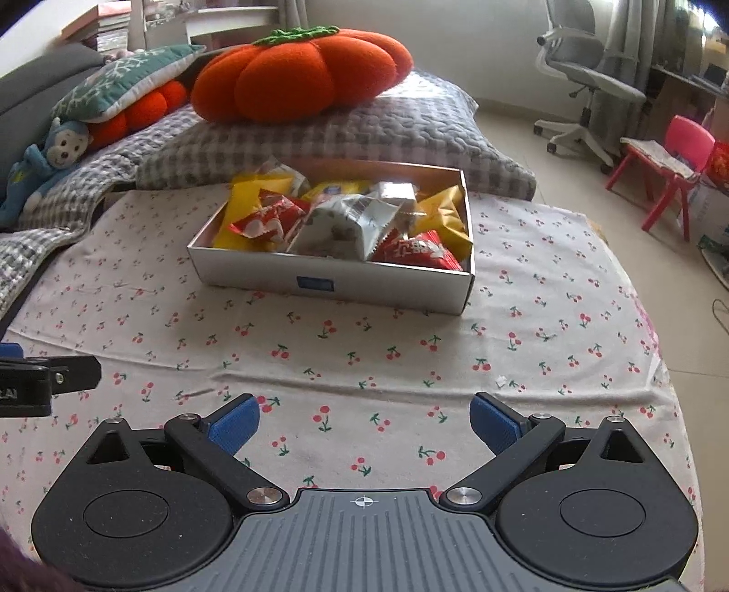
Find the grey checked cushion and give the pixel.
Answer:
(387, 132)

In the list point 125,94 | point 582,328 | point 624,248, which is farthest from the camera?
point 624,248

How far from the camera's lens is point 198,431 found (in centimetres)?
7.9

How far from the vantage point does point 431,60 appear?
5.444 feet

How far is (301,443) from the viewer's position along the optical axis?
20.8cm

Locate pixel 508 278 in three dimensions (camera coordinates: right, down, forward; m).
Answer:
(0.139, -0.035, 0.310)

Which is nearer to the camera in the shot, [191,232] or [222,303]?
[222,303]

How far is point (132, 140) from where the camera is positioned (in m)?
0.52

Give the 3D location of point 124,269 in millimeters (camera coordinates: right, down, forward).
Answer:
(-298, -55, 341)

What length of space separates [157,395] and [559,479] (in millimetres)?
273

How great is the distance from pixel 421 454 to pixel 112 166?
67.9cm

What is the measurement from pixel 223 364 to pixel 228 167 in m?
0.34

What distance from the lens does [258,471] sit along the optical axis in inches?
7.64

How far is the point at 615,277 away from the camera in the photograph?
31.6 centimetres

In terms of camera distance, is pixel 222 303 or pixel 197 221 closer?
pixel 222 303

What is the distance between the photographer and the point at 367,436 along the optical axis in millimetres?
212

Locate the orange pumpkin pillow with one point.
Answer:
[301, 68]

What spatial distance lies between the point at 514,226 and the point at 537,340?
0.560 ft

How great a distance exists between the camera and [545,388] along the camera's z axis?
230 mm

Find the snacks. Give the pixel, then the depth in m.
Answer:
(346, 219), 0.253 m

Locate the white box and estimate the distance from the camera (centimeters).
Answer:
[328, 283], 27.7 centimeters
